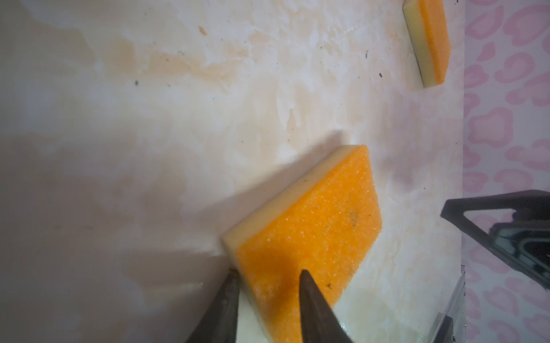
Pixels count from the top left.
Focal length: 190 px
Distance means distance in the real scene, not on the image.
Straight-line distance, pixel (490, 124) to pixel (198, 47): 28.0 inches.
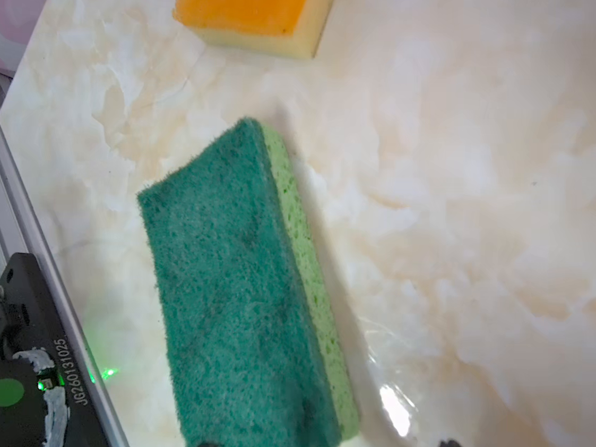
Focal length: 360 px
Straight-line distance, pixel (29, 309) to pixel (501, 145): 10.9 inches.
